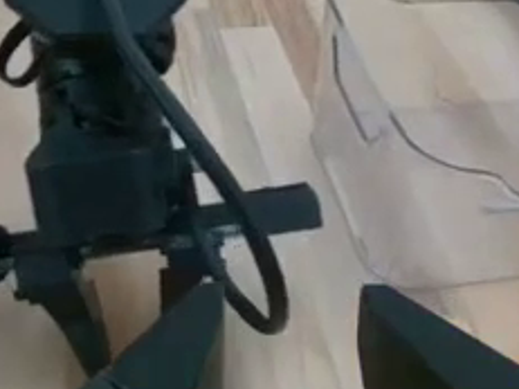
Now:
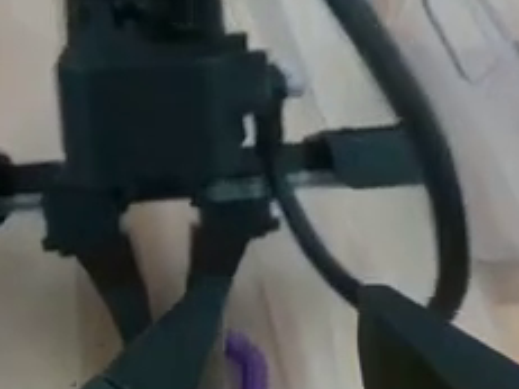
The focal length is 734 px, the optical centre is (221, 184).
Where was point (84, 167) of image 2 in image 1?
[53, 234]
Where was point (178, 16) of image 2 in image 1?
[119, 116]
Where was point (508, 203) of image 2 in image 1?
[426, 238]
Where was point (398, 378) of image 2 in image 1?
on the gripper
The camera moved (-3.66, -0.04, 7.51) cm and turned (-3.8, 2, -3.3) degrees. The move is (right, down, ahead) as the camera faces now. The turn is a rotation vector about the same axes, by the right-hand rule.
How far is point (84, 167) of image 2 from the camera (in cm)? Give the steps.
Same point in image 1: (53, 234)
Lens distortion: small
With the camera's turn undone = (53, 234) rotated by (3.8, -2, 3.3) degrees = (25, 175)
Disparity in x = 25 - 84 = -59 px
Pixels from centre = 25 - 221 = -196 px
Depth = (focal length * move right - pixels from centre * move ahead) / disparity = (734 * (-3.66) - (-196) * 7.51) / (-59) = (-2686.44 - (-1471.96)) / (-59) = -1214.48 / (-59) = 20.6 cm
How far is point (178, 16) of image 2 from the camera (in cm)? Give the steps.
Same point in image 1: (119, 116)
Lens distortion: small
With the camera's turn undone = (119, 116) rotated by (3.8, -2, 3.3) degrees = (97, 59)
Disparity in x = 97 - 178 = -81 px
Pixels from centre = 97 - 221 = -124 px
Depth = (focal length * move right - pixels from centre * move ahead) / disparity = (734 * (-3.66) - (-124) * 7.51) / (-81) = (-2686.44 - (-931.24)) / (-81) = -1755.2 / (-81) = 21.7 cm
